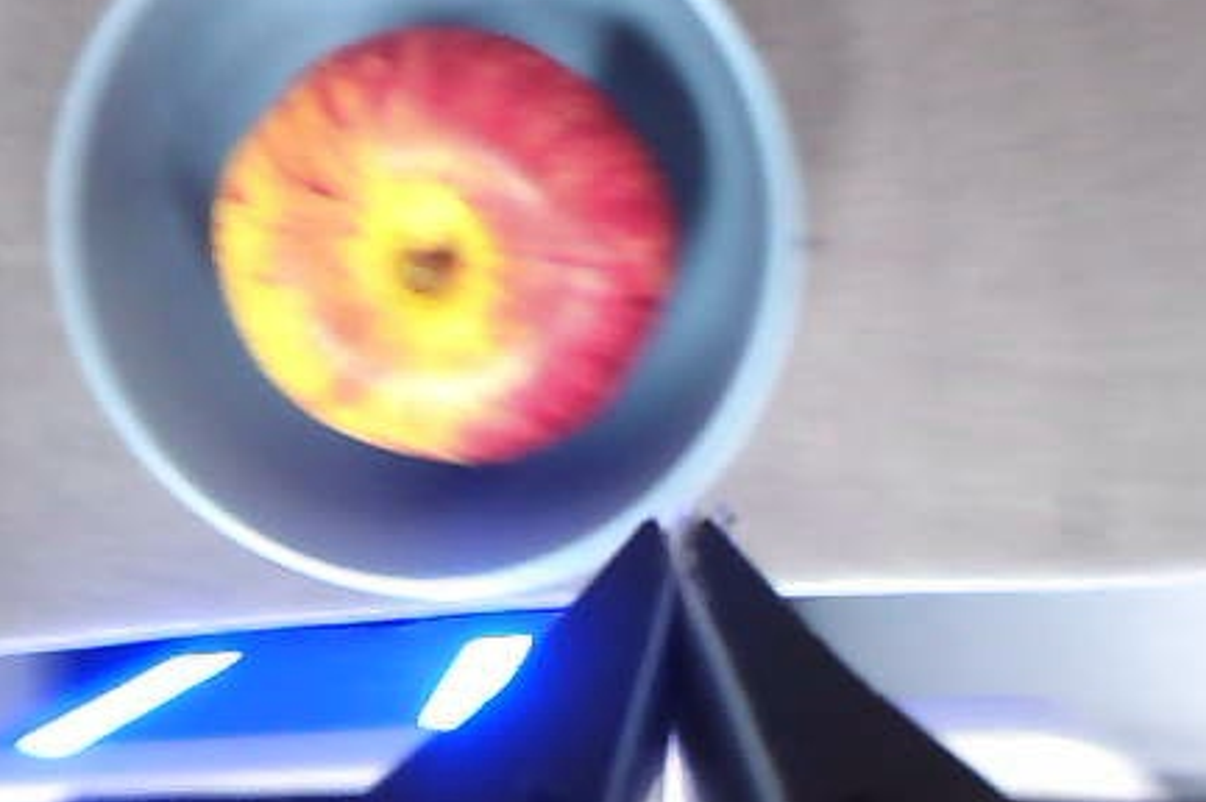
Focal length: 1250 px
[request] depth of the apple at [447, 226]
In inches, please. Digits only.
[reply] 7.9
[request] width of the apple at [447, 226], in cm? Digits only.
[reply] 7.2
